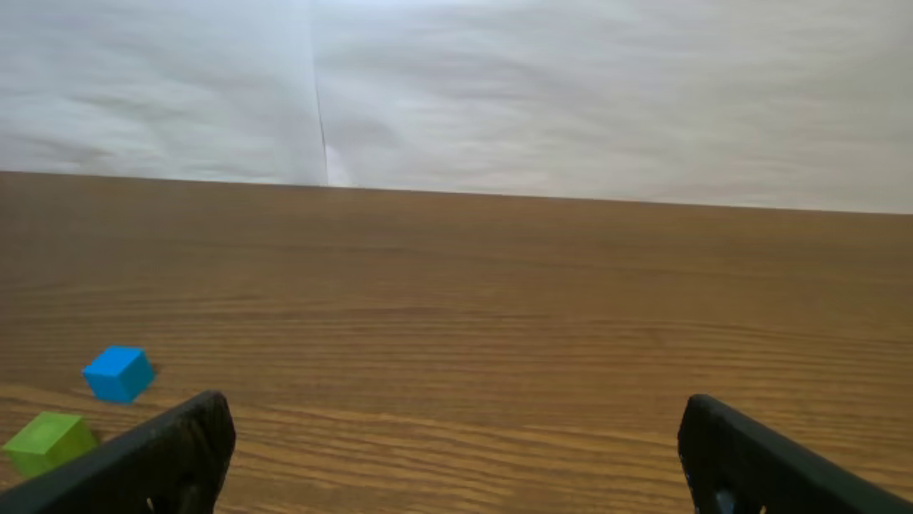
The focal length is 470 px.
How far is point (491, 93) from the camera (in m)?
0.564
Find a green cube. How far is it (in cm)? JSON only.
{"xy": [54, 437], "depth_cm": 26.2}
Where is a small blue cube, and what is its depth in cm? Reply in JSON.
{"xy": [119, 376], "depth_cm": 30.7}
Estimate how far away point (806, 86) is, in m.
0.523
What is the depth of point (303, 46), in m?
0.559
